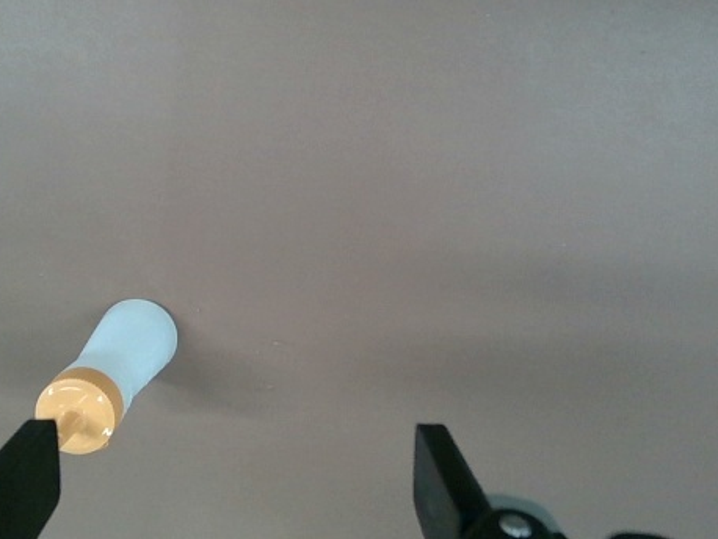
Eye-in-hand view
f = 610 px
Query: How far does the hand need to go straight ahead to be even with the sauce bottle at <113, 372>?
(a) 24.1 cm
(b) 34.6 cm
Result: (a) 24.1 cm
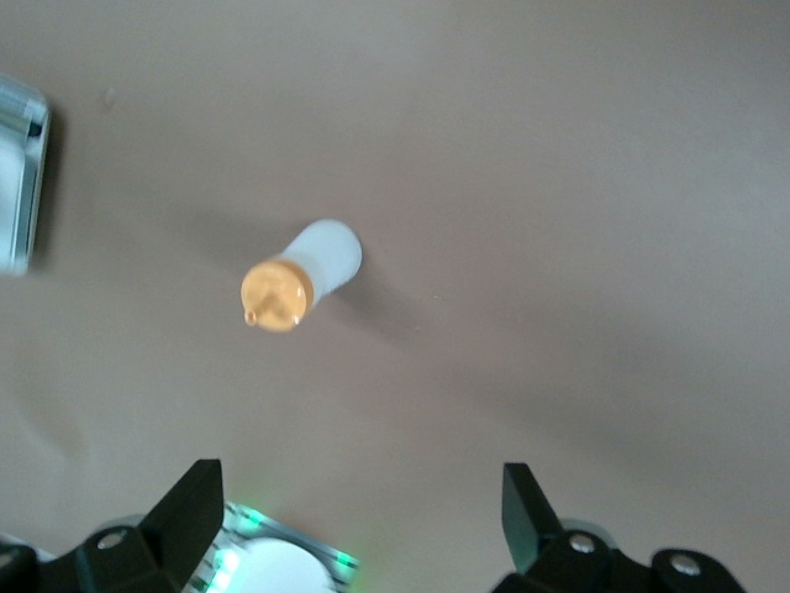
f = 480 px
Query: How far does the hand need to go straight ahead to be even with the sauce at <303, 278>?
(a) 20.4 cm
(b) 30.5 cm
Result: (a) 20.4 cm
